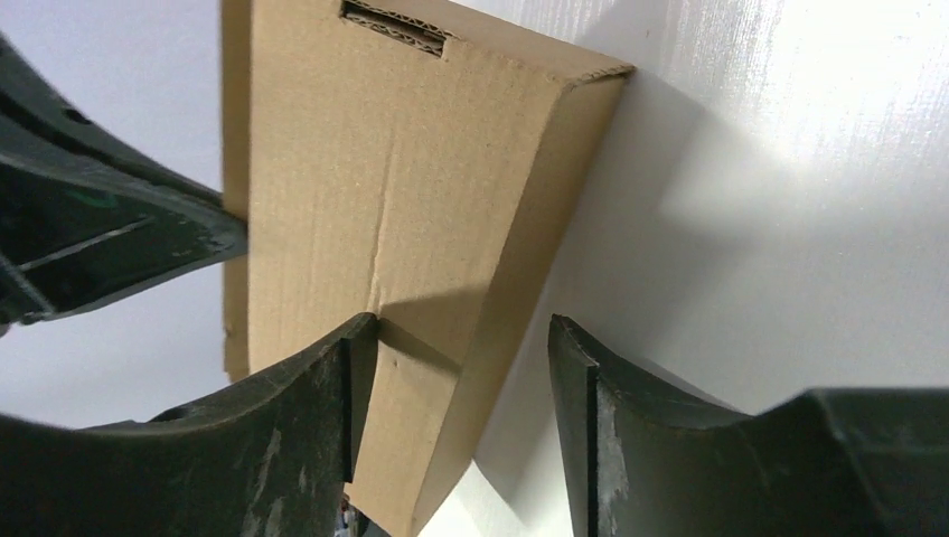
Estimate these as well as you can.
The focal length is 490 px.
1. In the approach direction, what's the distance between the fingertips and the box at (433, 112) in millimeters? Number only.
18
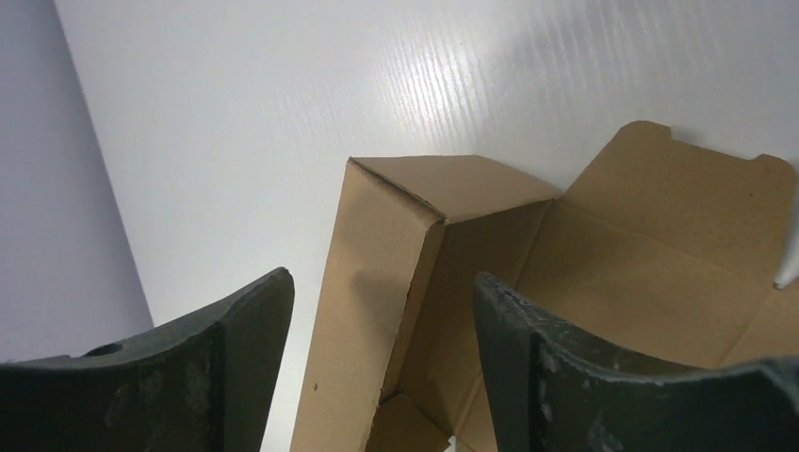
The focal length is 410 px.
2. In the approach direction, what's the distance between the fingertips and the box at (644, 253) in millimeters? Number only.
25
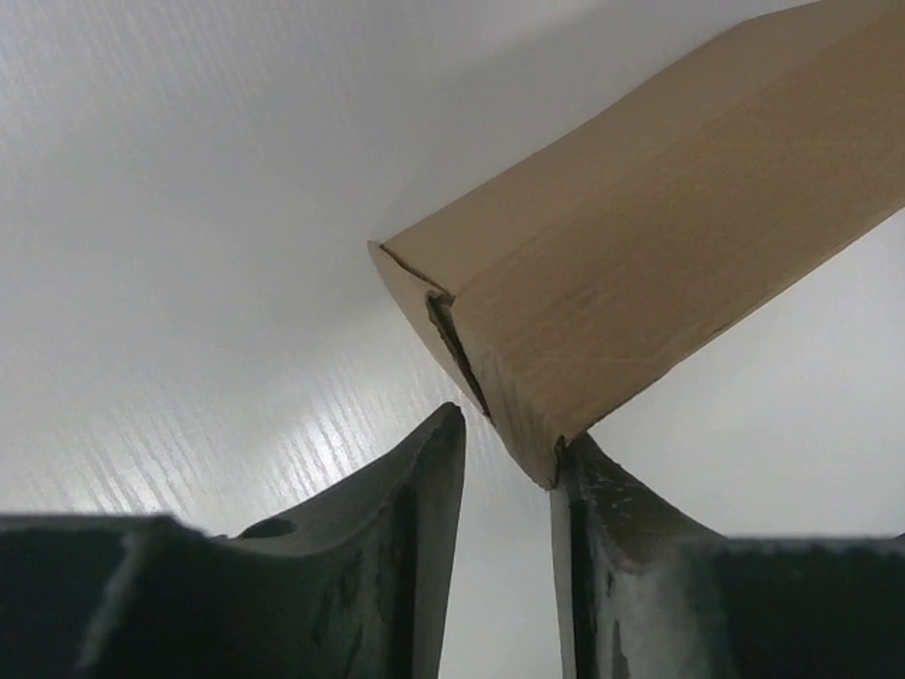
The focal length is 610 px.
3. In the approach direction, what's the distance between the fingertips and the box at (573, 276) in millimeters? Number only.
16
